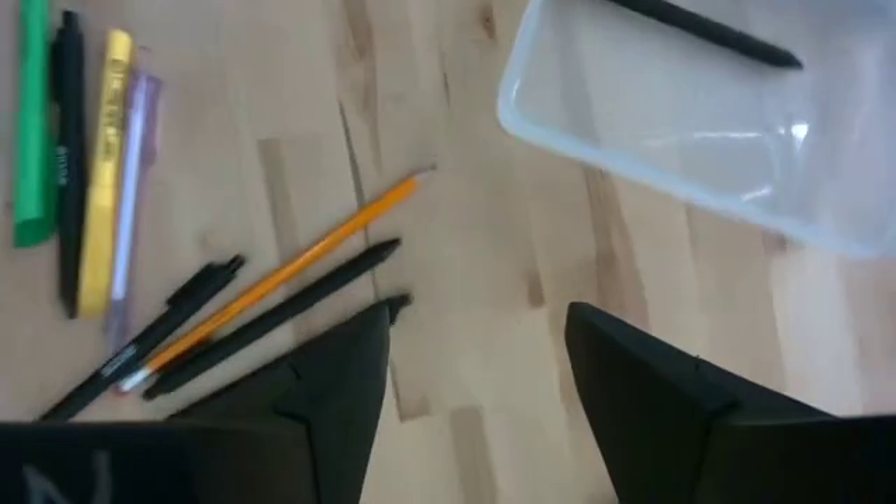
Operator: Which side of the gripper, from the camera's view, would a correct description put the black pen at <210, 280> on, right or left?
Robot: left
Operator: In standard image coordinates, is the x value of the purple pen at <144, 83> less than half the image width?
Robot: yes
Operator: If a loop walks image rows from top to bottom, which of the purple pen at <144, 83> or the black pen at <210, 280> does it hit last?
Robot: the black pen
